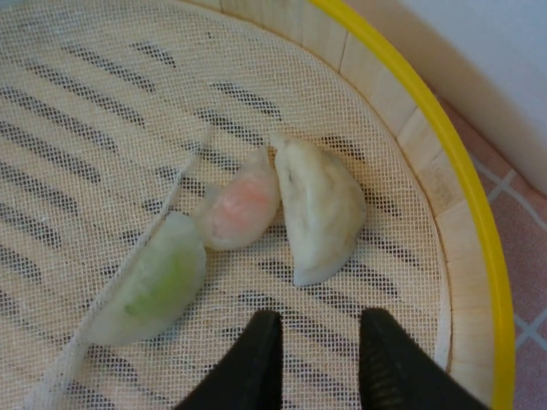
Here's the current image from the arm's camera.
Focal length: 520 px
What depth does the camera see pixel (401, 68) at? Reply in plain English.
The camera is 17 cm from pixel (401, 68).
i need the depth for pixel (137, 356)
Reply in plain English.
Estimated at 19 cm.
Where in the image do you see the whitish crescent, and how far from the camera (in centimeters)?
(322, 211), 18 cm
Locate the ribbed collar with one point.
I can't find the ribbed collar in this picture.
